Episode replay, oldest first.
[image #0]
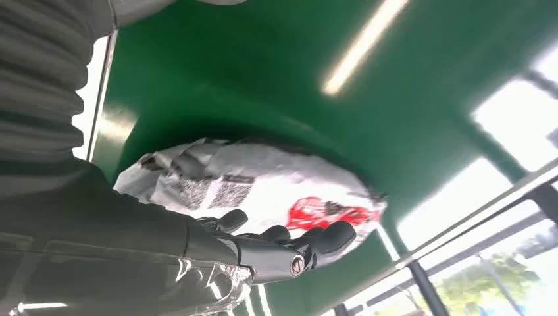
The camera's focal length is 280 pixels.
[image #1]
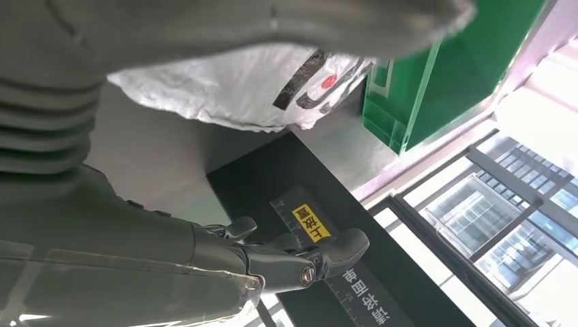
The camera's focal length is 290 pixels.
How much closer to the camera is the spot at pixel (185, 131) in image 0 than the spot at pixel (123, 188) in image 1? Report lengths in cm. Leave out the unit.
10.2
